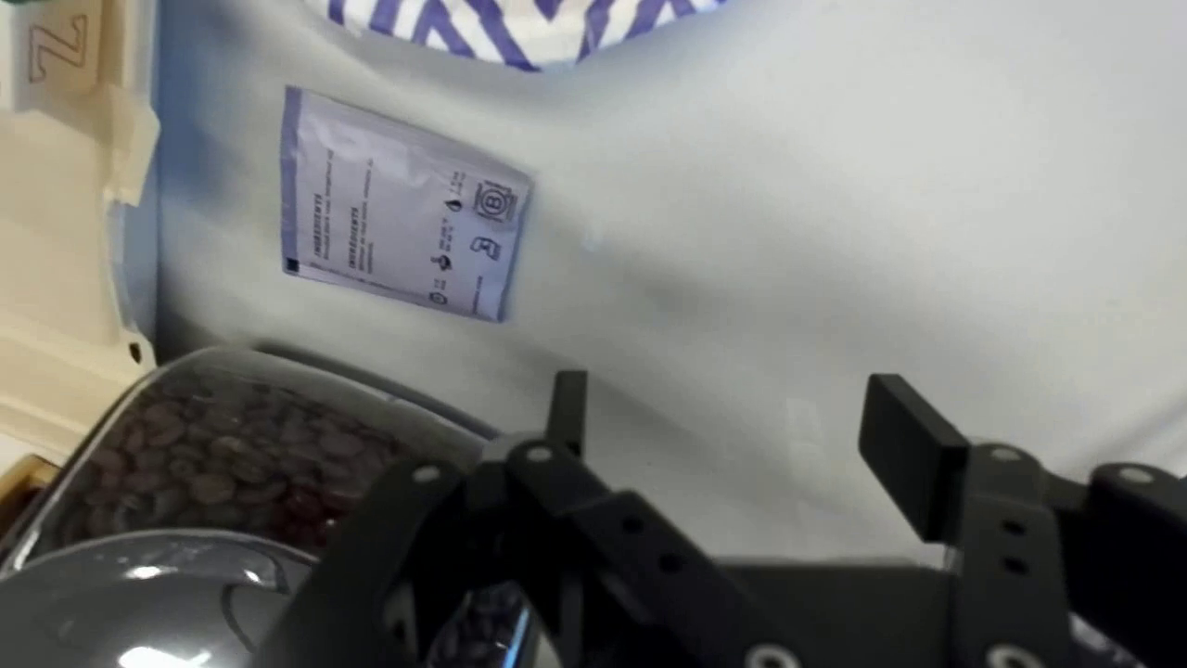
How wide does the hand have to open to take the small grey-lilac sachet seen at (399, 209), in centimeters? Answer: Roughly 7.9 cm.
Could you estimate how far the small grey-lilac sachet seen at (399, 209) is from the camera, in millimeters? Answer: Looks like 216 mm.
